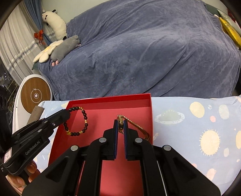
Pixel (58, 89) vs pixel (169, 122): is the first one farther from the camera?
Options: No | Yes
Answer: Yes
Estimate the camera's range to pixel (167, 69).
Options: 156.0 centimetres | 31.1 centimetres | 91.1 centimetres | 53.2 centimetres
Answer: 53.2 centimetres
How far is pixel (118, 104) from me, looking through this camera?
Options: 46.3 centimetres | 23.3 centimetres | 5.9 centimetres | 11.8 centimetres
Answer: 23.3 centimetres
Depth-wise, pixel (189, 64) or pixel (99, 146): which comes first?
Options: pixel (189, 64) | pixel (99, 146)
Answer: pixel (99, 146)
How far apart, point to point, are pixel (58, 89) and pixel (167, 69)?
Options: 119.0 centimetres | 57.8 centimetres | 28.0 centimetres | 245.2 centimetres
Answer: 119.0 centimetres
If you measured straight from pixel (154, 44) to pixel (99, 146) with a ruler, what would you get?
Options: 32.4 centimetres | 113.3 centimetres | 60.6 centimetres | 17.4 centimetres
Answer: 60.6 centimetres
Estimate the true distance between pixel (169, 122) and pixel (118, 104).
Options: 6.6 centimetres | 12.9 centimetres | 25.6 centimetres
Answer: 12.9 centimetres
